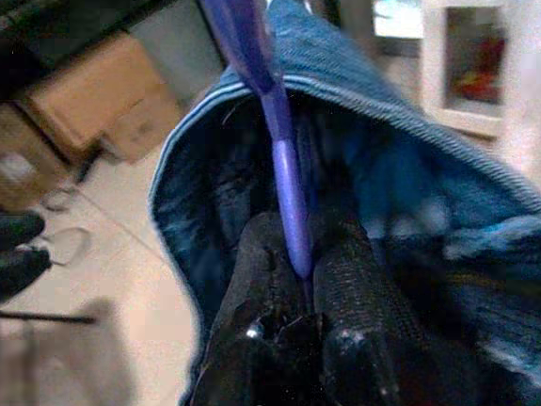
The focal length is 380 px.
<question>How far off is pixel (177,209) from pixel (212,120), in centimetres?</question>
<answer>3.6</answer>
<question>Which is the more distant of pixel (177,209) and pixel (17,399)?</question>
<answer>pixel (17,399)</answer>
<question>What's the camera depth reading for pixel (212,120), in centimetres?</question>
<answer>11.1</answer>
